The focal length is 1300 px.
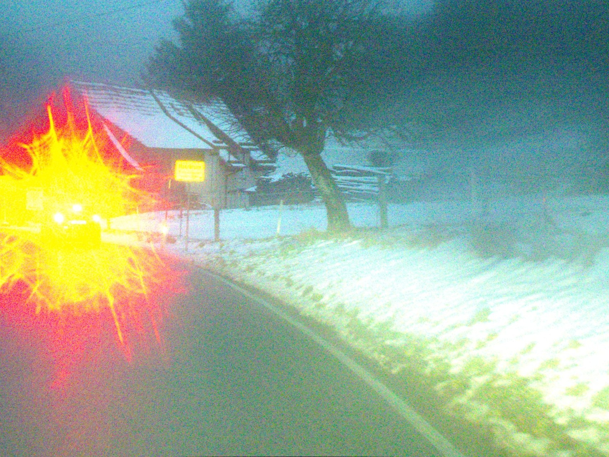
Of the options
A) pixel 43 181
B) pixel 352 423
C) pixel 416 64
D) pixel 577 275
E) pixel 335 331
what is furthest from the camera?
pixel 43 181

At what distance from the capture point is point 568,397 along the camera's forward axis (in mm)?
8350

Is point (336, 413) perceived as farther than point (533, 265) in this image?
No

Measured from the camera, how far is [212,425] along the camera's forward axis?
30.1 feet

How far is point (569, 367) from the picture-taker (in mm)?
9063

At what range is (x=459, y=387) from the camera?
403 inches

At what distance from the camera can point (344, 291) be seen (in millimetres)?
18863

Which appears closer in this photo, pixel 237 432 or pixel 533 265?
pixel 237 432

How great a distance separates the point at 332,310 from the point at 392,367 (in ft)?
17.9

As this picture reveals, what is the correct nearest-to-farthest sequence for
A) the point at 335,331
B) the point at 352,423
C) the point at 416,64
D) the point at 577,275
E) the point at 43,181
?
the point at 352,423
the point at 577,275
the point at 335,331
the point at 416,64
the point at 43,181

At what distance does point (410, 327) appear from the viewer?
13.8m

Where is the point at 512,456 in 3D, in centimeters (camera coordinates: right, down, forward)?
(126, 137, 793)

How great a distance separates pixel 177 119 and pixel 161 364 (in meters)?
28.2

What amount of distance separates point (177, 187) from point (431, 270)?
945 inches

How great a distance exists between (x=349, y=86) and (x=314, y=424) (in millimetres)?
19726

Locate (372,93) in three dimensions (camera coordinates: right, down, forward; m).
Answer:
(1.46, -2.85, 27.84)

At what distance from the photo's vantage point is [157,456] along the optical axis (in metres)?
8.09

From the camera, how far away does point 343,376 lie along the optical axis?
456 inches

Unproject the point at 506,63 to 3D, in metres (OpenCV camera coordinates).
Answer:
(5.93, -4.82, 38.48)

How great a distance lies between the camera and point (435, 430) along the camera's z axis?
29.6ft

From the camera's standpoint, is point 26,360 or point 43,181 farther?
point 43,181

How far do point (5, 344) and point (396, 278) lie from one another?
572cm

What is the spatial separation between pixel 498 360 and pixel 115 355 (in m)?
4.67
